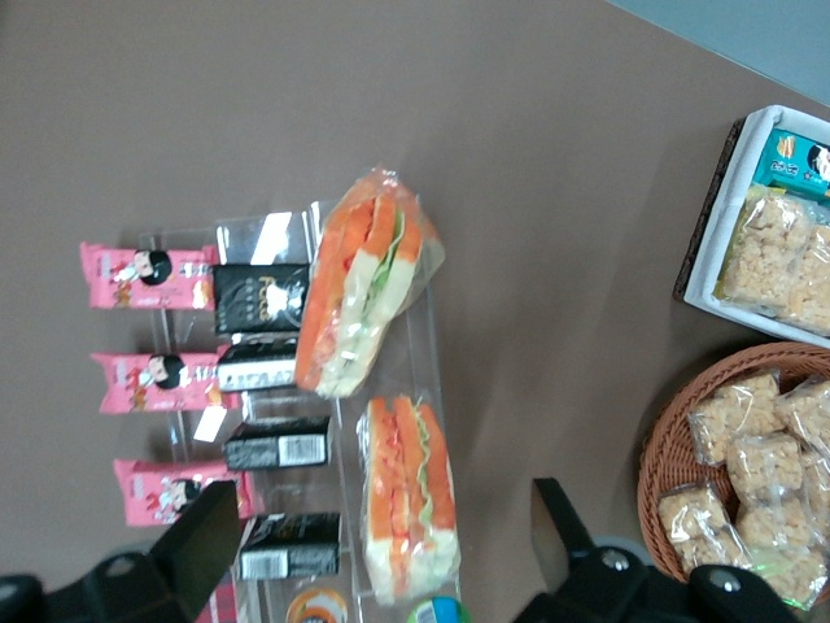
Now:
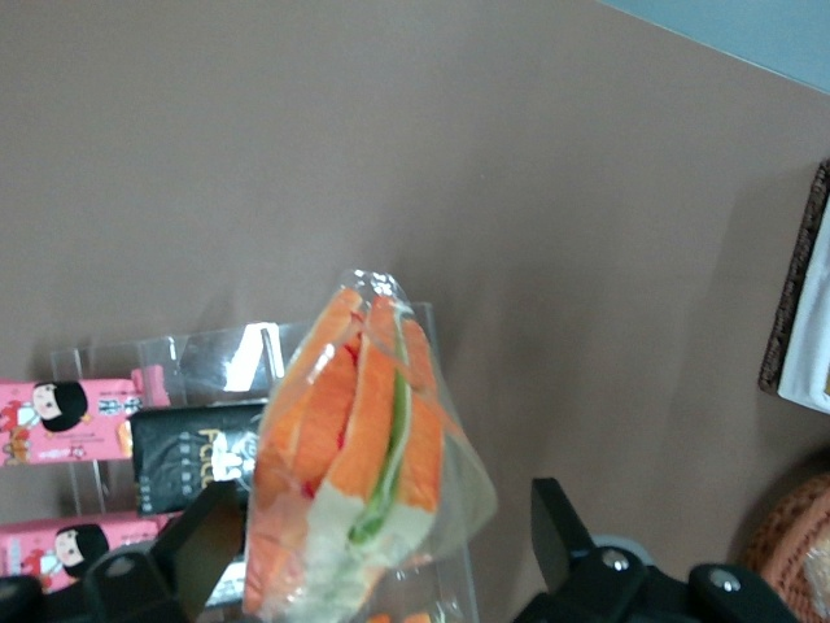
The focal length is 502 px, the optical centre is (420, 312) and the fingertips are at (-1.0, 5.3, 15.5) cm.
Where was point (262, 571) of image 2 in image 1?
[311, 334]
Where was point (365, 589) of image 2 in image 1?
[371, 346]
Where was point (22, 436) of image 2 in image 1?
[126, 287]
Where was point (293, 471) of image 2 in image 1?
[339, 253]
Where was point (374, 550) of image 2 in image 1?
[381, 301]
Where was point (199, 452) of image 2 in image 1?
[258, 292]
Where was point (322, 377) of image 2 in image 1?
[354, 211]
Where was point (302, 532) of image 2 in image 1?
[340, 297]
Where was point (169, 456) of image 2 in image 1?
[238, 293]
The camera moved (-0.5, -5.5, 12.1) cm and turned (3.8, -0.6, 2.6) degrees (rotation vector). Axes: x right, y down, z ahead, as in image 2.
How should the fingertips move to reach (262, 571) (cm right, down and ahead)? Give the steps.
Same point in image 1: (311, 334)
Lens distortion: small
Without the rotation = (311, 334) rotated by (-3.8, 0.6, -2.6) degrees = (318, 372)
Shift in y = 372 - 571 = -199 px
Pixels from centre = 372 - 312 = 60 px
Depth = (focal length × move down - pixels from centre × move ahead) / shift = (502 × (-5.5) - 60 × 12.1) / (-199) = (-2761 - 726) / (-199) = -3487 / (-199) = 17.5 cm
Right of the camera ≈ -5.6 cm
Down from the camera ≈ 9.2 cm
Offset = (right, down, depth) - fingertips = (-5.6, 9.2, 17.5) - (-1.0, 5.3, 15.5) = (-4.6, 3.9, 2.0) cm
Between the fingers? no
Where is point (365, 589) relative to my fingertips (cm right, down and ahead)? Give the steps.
Same point in image 1: (371, 346)
Lens distortion: small
Without the rotation = (371, 346) rotated by (-3.8, 0.6, -2.6) degrees = (378, 382)
Shift in y = 382 - 589 = -207 px
Pixels from centre = 382 - 312 = 70 px
Depth = (focal length × move down - pixels from centre × move ahead) / shift = (502 × (-5.5) - 70 × 12.1) / (-207) = (-2761 - 847) / (-207) = -3608 / (-207) = 17.4 cm
Right of the camera = (x - centre x) × depth / focal length = (365 - 420) × 17.4 / 502 = -1.9 cm
Down from the camera = (y - centre y) × depth / focal length = (589 - 312) × 17.4 / 502 = 9.6 cm
Offset = (right, down, depth) - fingertips = (-1.9, 9.6, 17.4) - (-1.0, 5.3, 15.5) = (-0.9, 4.3, 1.9) cm
Between the fingers? no
